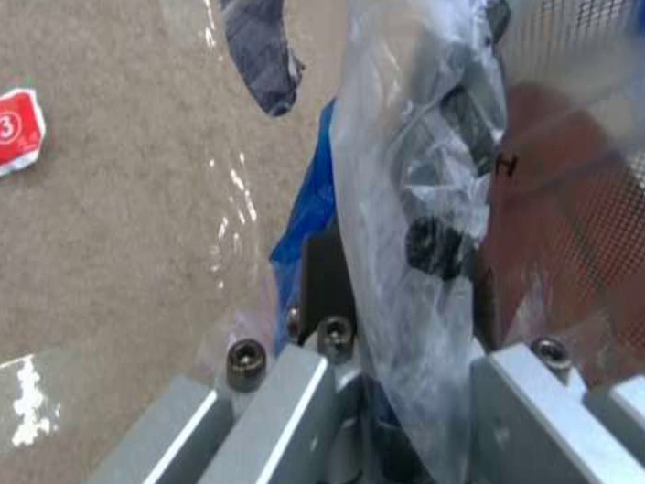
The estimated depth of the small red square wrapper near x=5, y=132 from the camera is 30.7 cm.
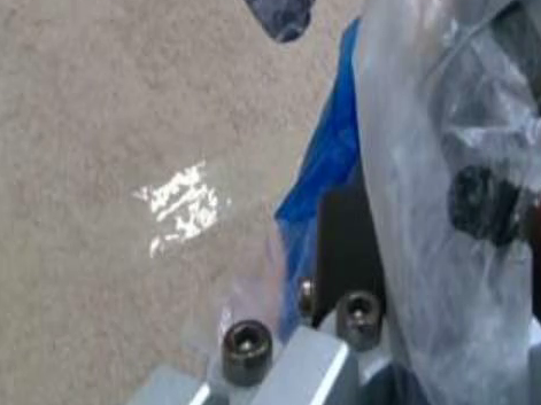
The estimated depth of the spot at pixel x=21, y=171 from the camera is 43.4 cm.
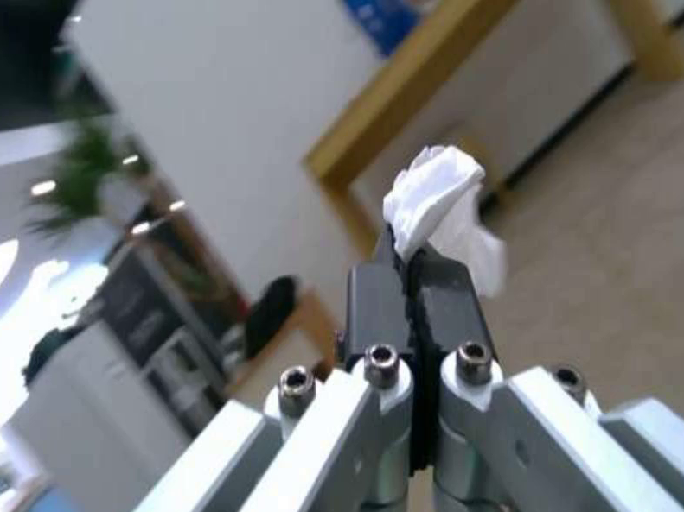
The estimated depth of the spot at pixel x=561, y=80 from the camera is 199.6 cm.
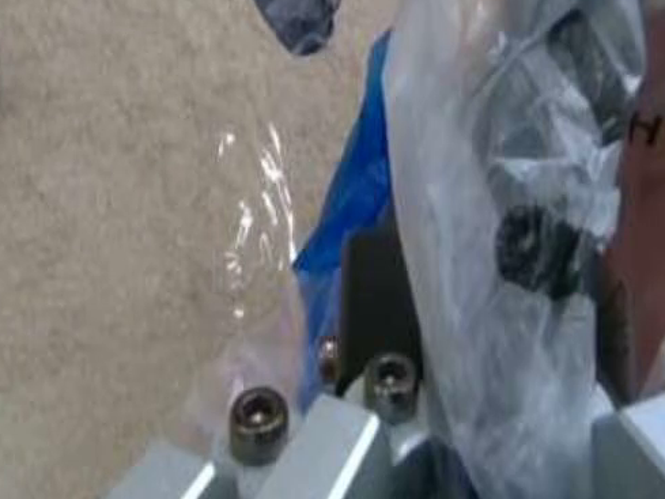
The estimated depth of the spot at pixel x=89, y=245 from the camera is 33.6 cm.
